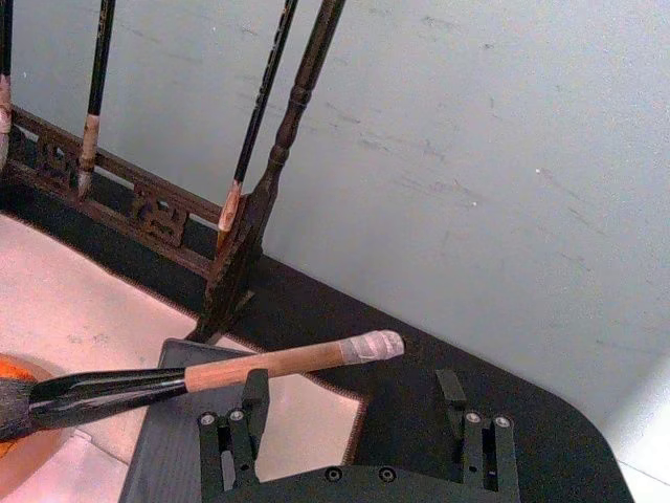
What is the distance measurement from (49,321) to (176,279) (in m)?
0.107

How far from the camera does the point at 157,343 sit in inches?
12.21

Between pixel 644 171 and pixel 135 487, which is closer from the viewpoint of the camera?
pixel 135 487

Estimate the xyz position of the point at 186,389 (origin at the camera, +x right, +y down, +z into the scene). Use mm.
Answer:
(-74, 70, 209)

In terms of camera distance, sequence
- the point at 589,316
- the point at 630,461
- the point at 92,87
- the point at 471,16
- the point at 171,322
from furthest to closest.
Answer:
the point at 630,461 > the point at 589,316 > the point at 471,16 > the point at 171,322 > the point at 92,87

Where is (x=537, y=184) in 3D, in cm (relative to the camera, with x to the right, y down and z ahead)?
(19.4, -6.3, 38.8)

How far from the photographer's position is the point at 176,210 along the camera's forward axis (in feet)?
1.022

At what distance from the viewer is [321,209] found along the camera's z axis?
0.456m

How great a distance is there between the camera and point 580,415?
42.7 centimetres

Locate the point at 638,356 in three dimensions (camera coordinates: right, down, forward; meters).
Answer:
(0.313, 0.107, 0.418)

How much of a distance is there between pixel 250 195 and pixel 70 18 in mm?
369

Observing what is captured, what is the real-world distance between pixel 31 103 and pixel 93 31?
0.452 ft

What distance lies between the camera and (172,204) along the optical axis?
0.310m

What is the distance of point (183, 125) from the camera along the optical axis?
0.467m

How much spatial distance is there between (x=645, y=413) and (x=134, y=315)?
51.8 cm

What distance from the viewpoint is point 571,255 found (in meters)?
0.402

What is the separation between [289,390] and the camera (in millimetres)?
316

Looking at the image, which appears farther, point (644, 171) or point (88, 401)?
point (644, 171)

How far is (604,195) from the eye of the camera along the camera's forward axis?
1.232ft

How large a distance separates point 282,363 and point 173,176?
35.8cm

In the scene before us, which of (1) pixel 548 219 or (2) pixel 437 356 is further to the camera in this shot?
(2) pixel 437 356

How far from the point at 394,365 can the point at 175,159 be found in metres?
0.340

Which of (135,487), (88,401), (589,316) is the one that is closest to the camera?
(135,487)
